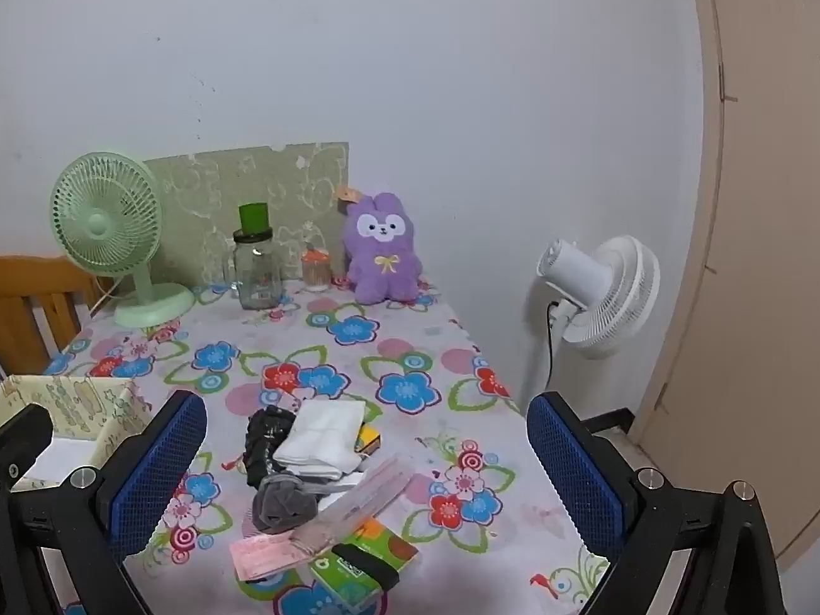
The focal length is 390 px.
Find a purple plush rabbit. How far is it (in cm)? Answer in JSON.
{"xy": [384, 269], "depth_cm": 69.2}
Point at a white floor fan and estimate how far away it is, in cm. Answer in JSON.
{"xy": [608, 288], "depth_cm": 70.4}
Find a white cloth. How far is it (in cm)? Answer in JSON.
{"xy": [318, 447], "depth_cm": 32.0}
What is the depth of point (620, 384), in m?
1.140
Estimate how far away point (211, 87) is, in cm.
65.1
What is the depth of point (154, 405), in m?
0.434
